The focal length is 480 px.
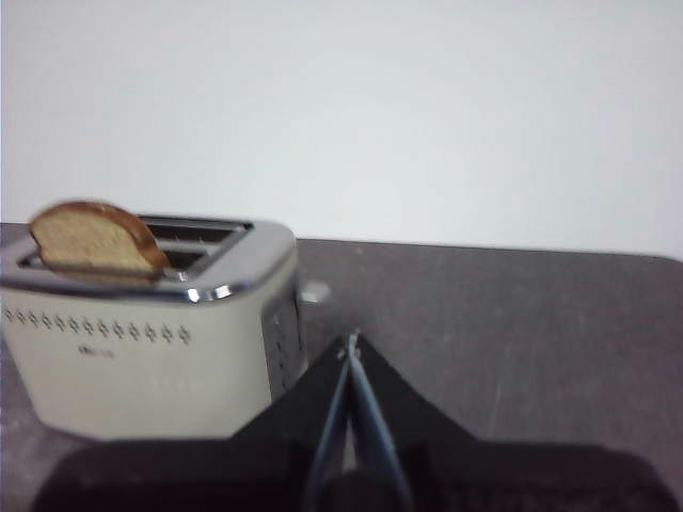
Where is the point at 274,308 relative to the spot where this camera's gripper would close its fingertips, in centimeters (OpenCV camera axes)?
(-6.3, 1.5, 27.1)

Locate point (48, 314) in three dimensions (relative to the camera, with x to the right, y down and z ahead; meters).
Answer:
(-0.234, 0.046, 0.375)

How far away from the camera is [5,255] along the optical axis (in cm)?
41.1

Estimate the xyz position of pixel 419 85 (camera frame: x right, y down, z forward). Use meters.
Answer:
(0.105, -0.253, 0.724)

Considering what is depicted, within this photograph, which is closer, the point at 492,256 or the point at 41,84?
the point at 492,256

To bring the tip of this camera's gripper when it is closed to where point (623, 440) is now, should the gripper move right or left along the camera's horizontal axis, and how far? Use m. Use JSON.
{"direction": "right", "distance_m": 0.244}

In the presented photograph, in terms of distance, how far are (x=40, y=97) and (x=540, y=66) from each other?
2.787ft

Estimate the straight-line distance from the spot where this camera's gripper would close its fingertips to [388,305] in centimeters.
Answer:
53.7

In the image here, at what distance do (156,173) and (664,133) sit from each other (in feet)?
2.73

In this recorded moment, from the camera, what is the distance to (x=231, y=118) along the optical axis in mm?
812

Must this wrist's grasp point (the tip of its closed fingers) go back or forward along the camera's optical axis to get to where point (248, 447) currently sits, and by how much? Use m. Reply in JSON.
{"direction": "back", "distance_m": 0.065}

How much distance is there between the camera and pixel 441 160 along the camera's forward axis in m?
0.77

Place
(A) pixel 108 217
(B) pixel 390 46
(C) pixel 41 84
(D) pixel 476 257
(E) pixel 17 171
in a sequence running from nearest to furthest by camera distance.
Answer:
(A) pixel 108 217, (B) pixel 390 46, (D) pixel 476 257, (C) pixel 41 84, (E) pixel 17 171

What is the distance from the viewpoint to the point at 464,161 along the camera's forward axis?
75.9 centimetres

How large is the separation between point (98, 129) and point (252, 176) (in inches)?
11.66

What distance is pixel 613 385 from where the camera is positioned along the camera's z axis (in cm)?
49.5

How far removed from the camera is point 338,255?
0.81 metres

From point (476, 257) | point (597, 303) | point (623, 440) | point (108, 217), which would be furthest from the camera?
point (476, 257)

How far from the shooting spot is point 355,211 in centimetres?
84.2

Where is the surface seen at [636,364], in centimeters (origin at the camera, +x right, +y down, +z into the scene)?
(31.1, 11.9, 52.5)

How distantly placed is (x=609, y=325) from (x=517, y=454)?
2.011ft

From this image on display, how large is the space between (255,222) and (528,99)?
0.47 meters

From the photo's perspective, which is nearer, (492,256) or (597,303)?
(597,303)

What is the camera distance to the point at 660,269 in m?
0.72

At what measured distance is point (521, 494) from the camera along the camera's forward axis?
0.05 metres

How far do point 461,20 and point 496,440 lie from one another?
54.9 cm

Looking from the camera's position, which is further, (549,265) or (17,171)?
(17,171)
